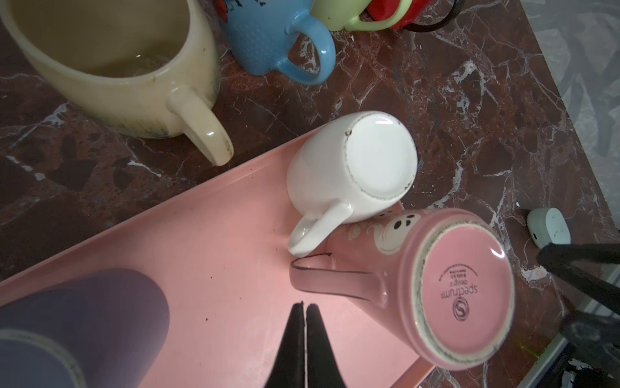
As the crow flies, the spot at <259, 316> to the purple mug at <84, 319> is 122 mm.
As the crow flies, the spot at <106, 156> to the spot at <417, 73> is 350 mm.
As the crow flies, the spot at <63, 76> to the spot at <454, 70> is 396 mm.
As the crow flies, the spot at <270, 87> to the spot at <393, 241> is 186 mm.
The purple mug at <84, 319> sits 108 mm from the camera.
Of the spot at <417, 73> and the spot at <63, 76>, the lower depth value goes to the spot at <63, 76>.
